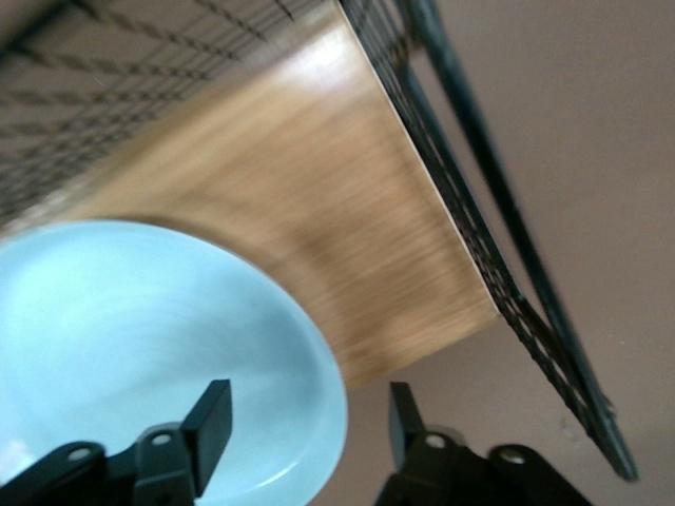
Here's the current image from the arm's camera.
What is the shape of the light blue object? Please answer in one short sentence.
The light blue object is round.
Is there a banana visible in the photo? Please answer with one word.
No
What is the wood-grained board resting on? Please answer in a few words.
A dark metal wire rack
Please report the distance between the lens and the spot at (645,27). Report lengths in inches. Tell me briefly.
Depth: 11.2 inches.
